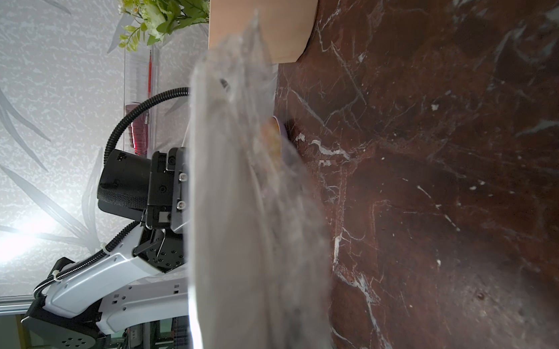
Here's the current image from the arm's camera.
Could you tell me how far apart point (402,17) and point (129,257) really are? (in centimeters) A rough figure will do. They're about 40 centimeters apart.
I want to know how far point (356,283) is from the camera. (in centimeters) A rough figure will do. Roughly 28 centimeters.
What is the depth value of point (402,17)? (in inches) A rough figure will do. About 9 inches.
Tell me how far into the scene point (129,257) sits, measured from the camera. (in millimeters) Depth: 282 millimeters.
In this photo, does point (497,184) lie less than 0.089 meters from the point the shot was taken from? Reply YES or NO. NO
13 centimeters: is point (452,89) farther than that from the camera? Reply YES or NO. YES
